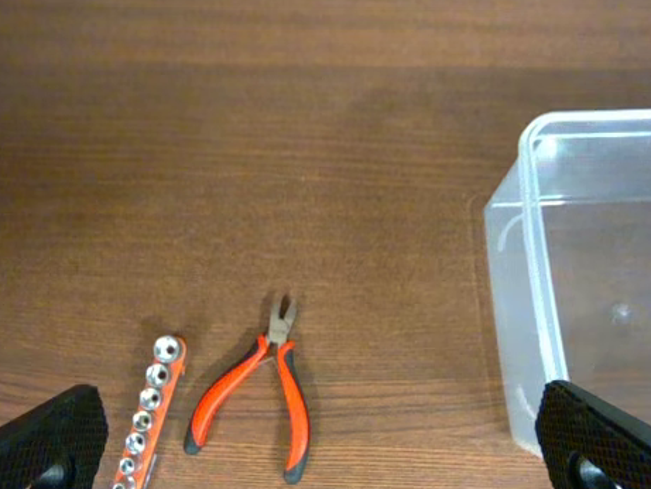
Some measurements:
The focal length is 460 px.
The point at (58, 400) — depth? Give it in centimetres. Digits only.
8.3
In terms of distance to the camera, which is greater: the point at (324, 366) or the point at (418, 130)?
point at (418, 130)
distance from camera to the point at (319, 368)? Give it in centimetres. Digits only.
29.8
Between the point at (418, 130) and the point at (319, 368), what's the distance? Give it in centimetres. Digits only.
19.0
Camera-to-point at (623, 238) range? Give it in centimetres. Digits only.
32.0
